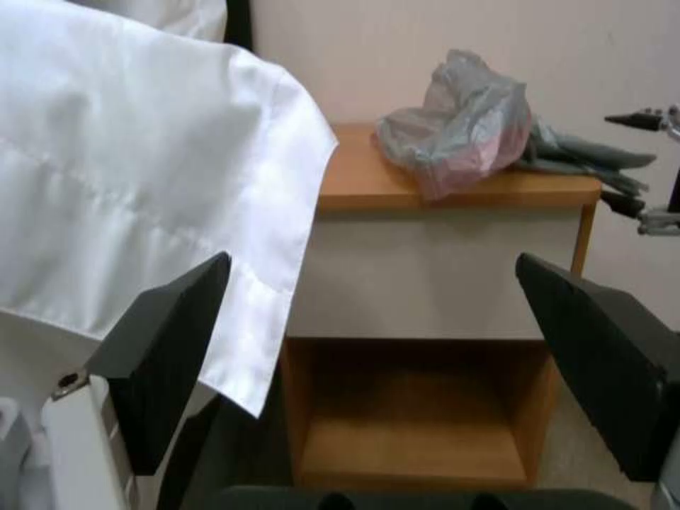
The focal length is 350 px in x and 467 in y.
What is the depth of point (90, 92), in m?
0.14
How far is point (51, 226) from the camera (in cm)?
13.1
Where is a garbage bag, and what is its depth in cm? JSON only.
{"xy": [468, 132], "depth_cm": 31.4}
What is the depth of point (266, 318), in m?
0.15
